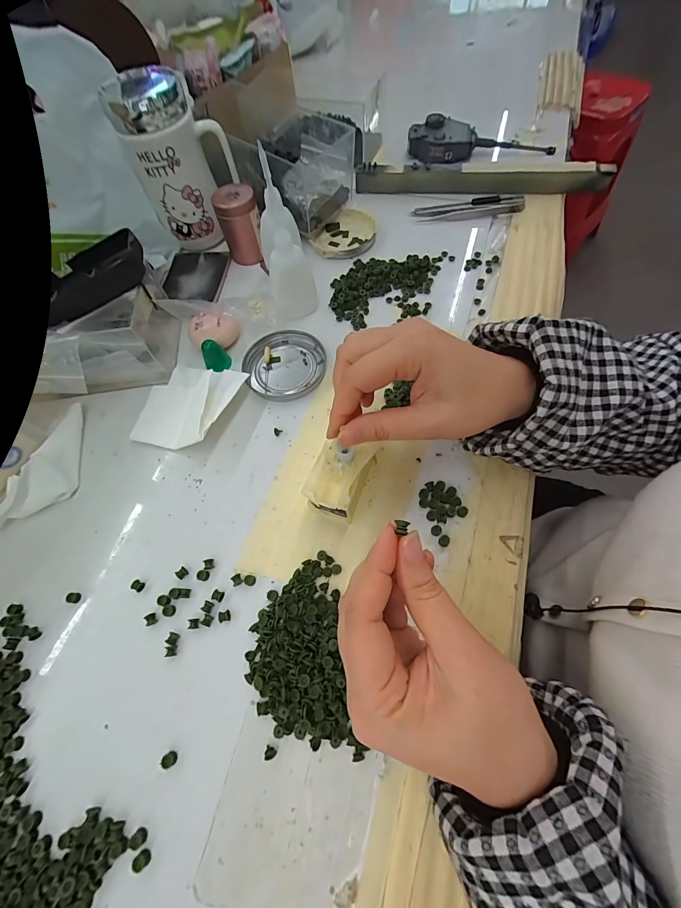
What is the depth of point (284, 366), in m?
0.331
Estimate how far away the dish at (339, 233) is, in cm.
41.4
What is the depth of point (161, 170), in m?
0.335
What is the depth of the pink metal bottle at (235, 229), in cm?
39.0
